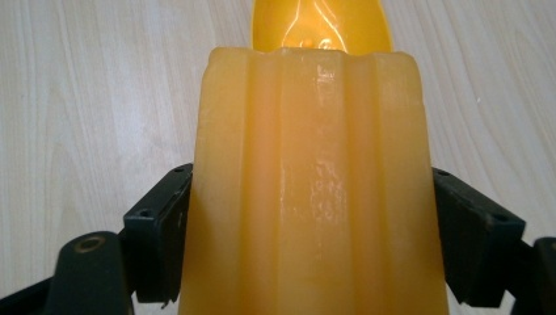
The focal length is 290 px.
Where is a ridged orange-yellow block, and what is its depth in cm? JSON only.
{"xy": [314, 242], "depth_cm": 7.1}
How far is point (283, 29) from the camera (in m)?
0.191
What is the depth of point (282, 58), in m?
0.083
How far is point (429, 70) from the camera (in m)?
0.217
